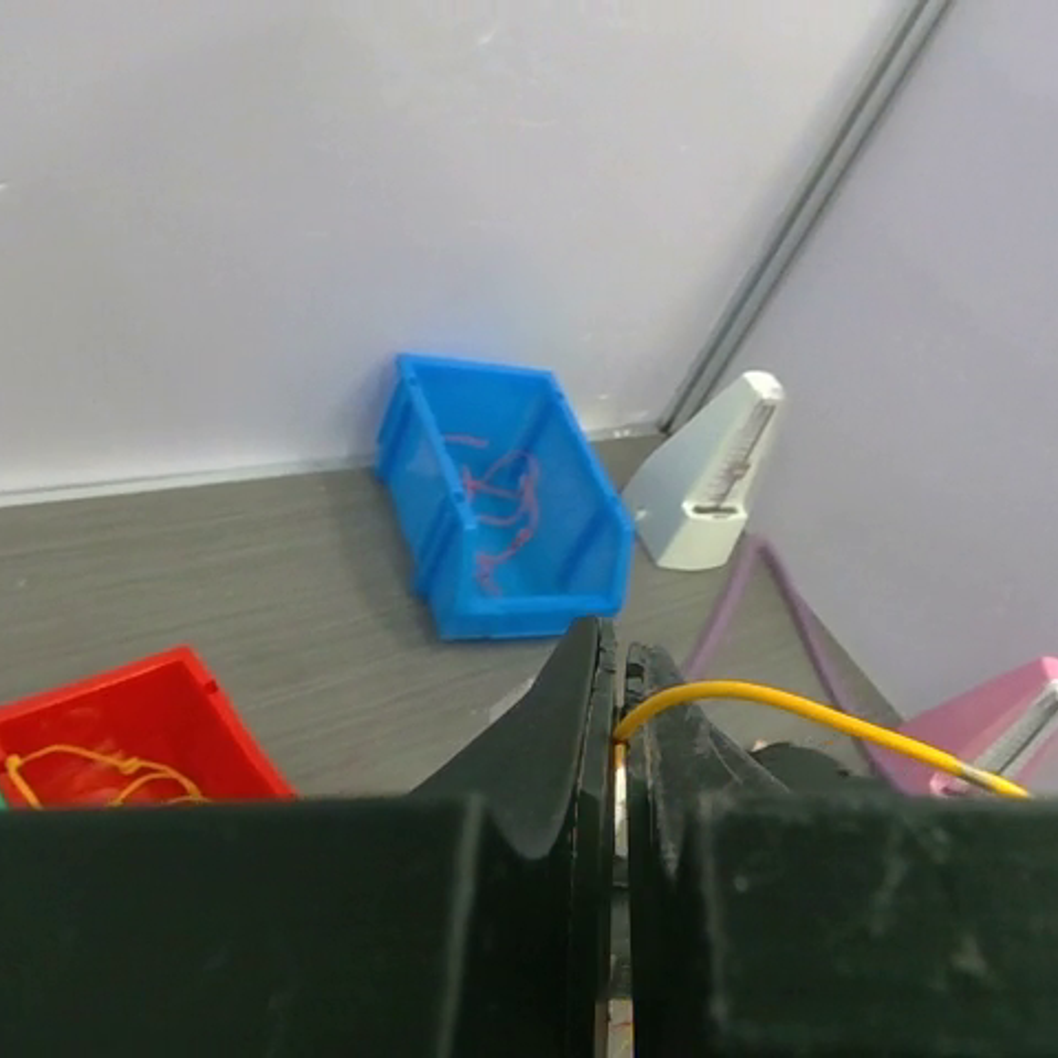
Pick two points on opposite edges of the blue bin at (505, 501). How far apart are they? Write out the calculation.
Physical span ≈ 17.4 cm
Edge pixels: (399, 520), (594, 457)
Apparent span = √((594 - 399)² + (520 - 457)²) = 205 px
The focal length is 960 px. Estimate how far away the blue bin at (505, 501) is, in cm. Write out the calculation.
Depth = focal length × physical span / apparent span = 960 × 17.4 / 205 = 81.5 cm
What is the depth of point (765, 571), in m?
1.020
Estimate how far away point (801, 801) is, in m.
0.035
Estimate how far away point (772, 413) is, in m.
0.885
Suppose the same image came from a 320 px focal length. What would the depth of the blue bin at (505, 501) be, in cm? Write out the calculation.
Depth = focal length × physical span / apparent span = 320 × 17.4 / 205 = 27.2 cm
